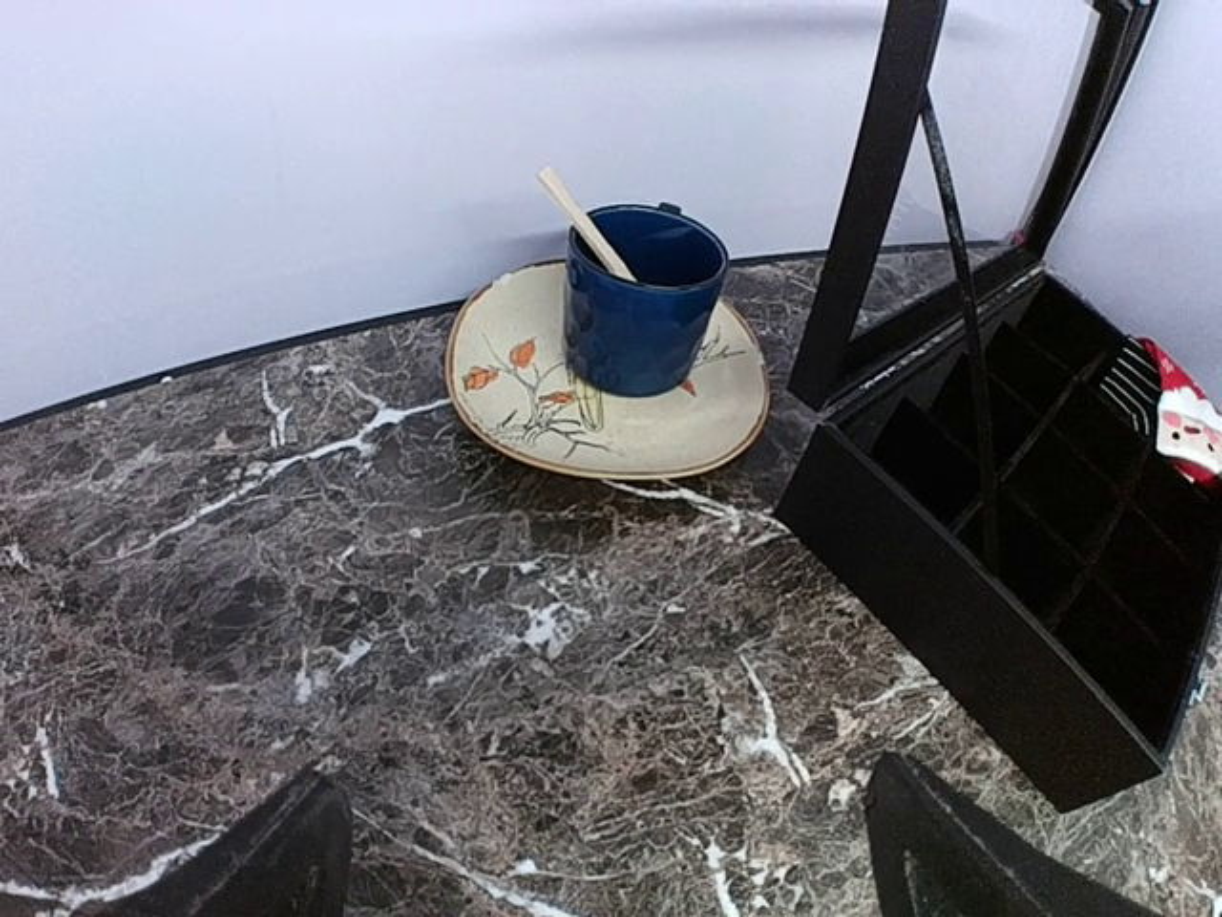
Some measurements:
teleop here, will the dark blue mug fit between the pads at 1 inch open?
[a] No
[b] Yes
a

